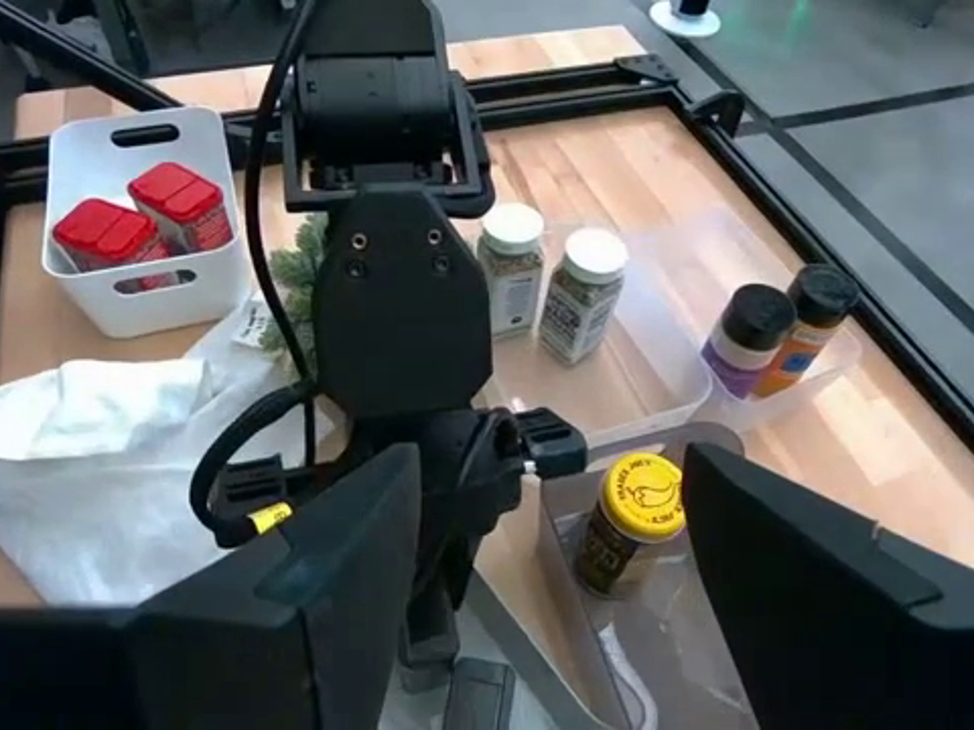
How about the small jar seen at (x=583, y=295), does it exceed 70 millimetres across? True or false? false
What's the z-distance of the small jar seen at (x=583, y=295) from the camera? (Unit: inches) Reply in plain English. The distance between the lens and the small jar seen at (x=583, y=295) is 19.0 inches.
